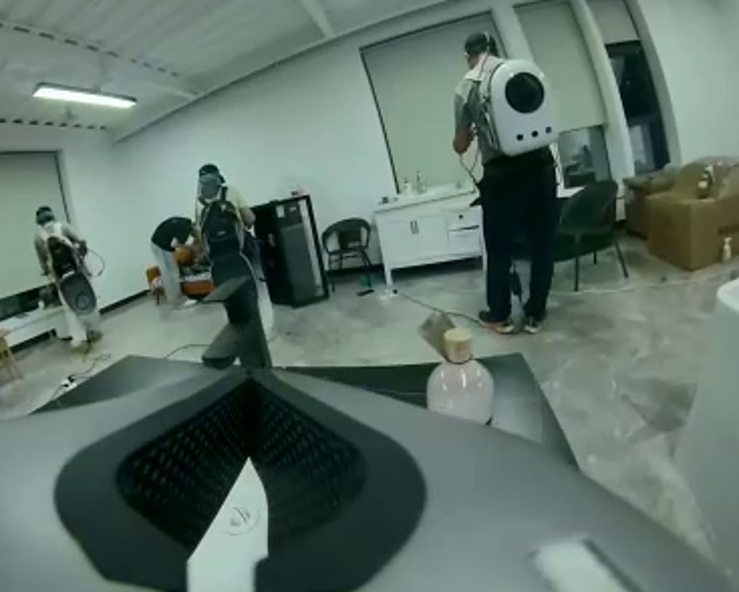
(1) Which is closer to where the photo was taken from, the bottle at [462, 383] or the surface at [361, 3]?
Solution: Pretty sure it's the bottle at [462, 383].
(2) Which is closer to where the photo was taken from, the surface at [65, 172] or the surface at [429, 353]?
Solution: Pretty sure it's the surface at [429, 353].
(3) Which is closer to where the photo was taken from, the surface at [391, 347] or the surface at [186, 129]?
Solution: Pretty sure it's the surface at [391, 347].
